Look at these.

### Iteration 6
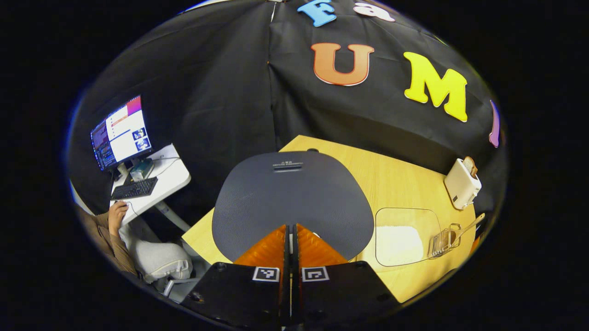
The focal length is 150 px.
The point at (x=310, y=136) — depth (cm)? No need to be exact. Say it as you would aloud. Eighty-two centimetres.
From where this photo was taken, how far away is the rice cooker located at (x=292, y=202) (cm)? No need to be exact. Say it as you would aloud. Eighteen centimetres.
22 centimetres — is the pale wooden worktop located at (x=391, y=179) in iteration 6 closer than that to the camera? No.

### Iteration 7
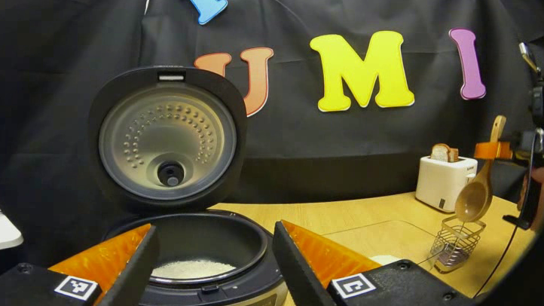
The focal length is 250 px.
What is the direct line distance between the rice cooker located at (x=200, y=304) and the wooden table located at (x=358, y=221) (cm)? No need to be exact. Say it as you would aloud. Fifty-six centimetres.
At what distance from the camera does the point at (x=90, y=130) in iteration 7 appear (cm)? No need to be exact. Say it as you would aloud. Twenty-two centimetres.

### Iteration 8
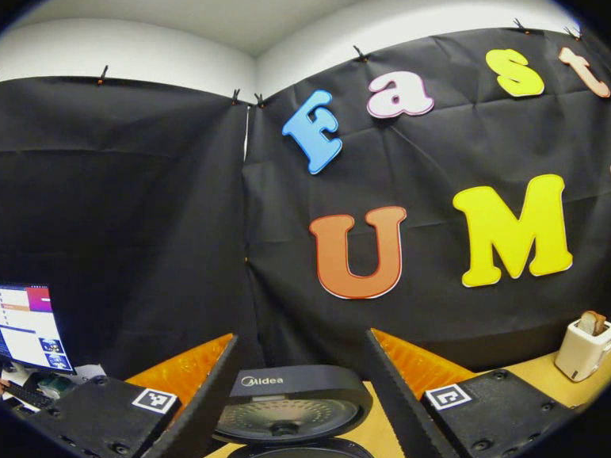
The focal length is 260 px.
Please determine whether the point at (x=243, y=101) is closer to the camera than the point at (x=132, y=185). No.
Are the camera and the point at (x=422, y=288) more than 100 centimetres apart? No.
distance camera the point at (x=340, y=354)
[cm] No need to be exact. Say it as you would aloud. Seventy-two centimetres.
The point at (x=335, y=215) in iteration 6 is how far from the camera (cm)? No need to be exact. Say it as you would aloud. Sixteen centimetres.
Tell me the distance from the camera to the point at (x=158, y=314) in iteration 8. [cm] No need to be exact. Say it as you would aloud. Seventy-two centimetres.
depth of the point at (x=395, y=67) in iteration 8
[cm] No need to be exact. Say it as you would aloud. Sixty-five centimetres.
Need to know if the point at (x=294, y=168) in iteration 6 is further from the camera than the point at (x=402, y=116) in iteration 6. No.
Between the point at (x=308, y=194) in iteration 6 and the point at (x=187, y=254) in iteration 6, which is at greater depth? The point at (x=187, y=254) in iteration 6.
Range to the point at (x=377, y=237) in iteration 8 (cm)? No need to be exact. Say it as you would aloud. Seventy centimetres.
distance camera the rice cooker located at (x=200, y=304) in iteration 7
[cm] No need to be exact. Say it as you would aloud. Sixteen centimetres.
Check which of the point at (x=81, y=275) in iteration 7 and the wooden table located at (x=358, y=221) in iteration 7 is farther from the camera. The wooden table located at (x=358, y=221) in iteration 7.
